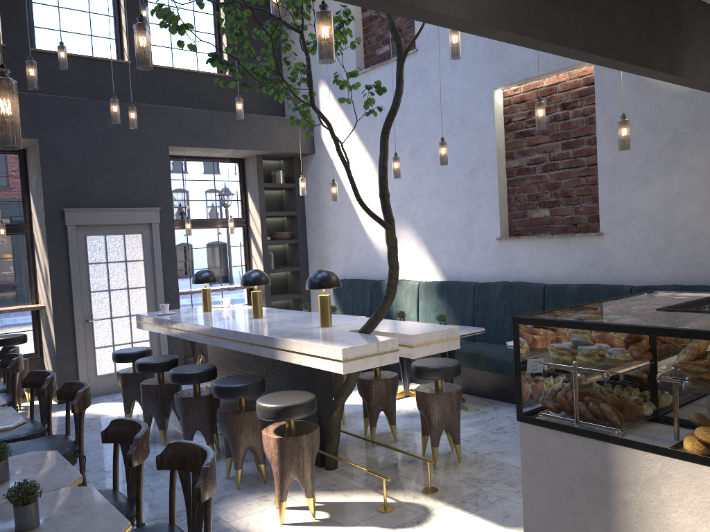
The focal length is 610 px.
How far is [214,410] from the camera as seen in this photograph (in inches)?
190

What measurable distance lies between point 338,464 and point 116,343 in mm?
3961

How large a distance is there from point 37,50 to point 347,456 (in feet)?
20.5

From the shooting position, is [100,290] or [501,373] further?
[100,290]

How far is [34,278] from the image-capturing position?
7.51 meters

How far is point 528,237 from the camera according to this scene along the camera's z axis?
629 centimetres

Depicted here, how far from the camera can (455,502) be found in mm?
3829

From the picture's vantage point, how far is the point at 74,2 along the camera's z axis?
26.2 feet

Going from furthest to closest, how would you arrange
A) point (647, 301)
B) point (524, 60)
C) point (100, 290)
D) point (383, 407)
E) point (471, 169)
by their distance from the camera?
point (100, 290)
point (471, 169)
point (524, 60)
point (383, 407)
point (647, 301)

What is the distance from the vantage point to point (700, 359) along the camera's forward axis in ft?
6.67

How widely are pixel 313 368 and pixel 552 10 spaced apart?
9.30 feet

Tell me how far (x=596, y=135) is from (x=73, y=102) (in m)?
5.69

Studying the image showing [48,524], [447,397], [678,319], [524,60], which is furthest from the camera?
[524,60]

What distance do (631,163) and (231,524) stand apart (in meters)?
4.38

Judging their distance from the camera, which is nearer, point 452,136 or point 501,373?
point 501,373

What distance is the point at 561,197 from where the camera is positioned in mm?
6153

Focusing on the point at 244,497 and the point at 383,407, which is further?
the point at 383,407

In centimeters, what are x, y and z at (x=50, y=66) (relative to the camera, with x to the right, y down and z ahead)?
(-378, -254, 763)

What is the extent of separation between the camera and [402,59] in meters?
3.94

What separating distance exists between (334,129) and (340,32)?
183 inches

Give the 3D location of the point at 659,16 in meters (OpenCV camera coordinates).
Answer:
(1.68, -1.41, 3.40)

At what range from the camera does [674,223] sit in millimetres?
5174

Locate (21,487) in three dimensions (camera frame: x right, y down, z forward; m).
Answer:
(-1.11, 0.72, 2.05)
